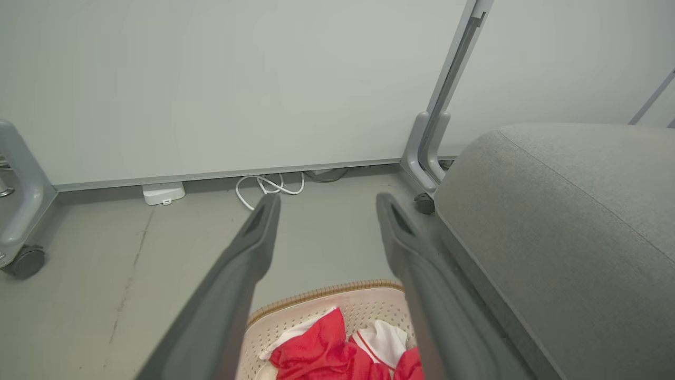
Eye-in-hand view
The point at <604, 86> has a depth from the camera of 90.3 cm.
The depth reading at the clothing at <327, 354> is 33.4 cm.
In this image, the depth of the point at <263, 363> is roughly 39.7 cm.
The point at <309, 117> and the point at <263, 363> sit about 51.4 cm from each other.
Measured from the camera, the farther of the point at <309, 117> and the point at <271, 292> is the point at <309, 117>.
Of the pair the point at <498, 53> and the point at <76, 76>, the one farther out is the point at <498, 53>.
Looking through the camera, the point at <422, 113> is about 74.8 cm away.
